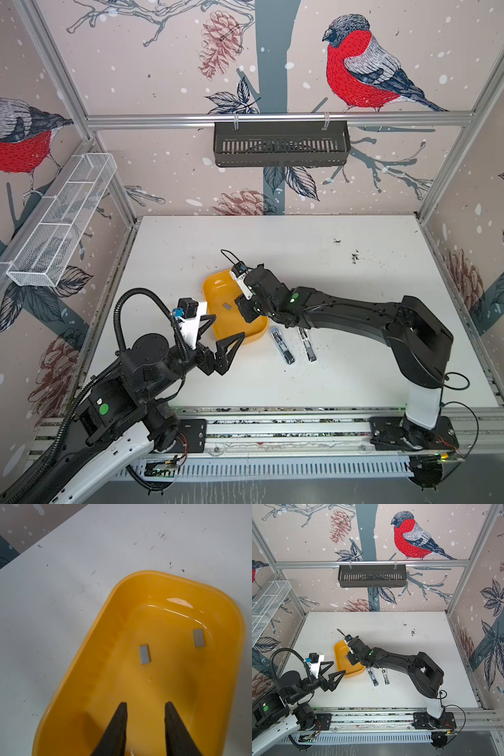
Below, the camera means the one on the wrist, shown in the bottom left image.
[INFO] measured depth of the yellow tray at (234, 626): 164 mm
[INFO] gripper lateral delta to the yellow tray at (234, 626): 105 mm to the right
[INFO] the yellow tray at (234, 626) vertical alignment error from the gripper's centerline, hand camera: 15 mm up
